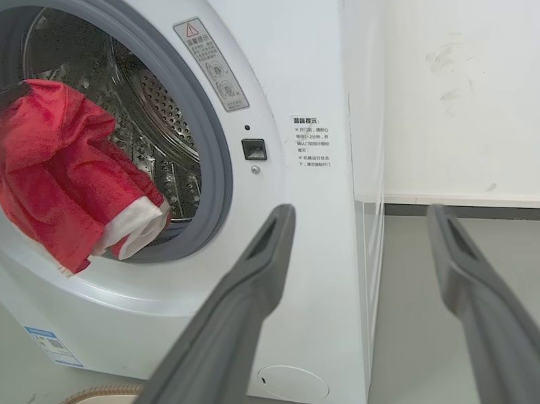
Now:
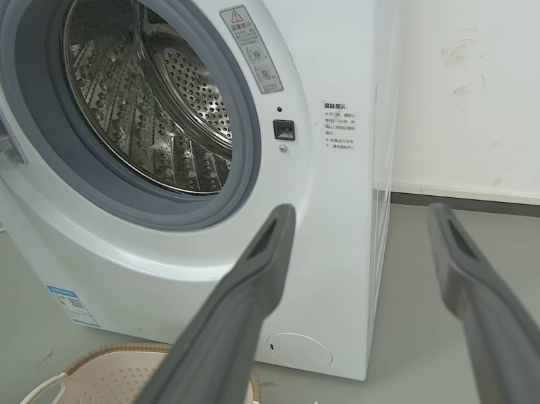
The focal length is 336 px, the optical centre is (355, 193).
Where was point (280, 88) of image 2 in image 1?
[246, 104]
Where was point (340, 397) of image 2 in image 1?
out of view
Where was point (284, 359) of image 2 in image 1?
[278, 393]
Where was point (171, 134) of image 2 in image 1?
[151, 159]
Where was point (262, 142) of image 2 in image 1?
[232, 163]
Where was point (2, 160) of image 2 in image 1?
out of view
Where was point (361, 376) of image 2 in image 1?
out of view
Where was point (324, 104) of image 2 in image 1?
[293, 119]
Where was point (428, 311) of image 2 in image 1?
[430, 328]
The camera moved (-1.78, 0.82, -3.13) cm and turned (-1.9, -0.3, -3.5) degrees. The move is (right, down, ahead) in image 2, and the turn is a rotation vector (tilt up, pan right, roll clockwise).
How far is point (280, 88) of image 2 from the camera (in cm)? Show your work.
In image 1: (246, 104)
Lens distortion: small
Without the rotation = (246, 104) rotated by (1.9, 0.3, 3.5) degrees = (253, 86)
Parallax in x = 253 - 280 = -27 px
Pixels from centre = 253 - 355 = -102 px
Depth = (focal length * move right - pixels from centre * move ahead) / parallax = (336 * (-1.78) - (-102) * (-3.13)) / (-27) = (-598.08 - 319.26) / (-27) = -917.34 / (-27) = 34.0 cm
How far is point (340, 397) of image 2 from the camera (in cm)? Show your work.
In image 1: out of view, so can't triangulate
Estimated depth ≈ 58.0 cm
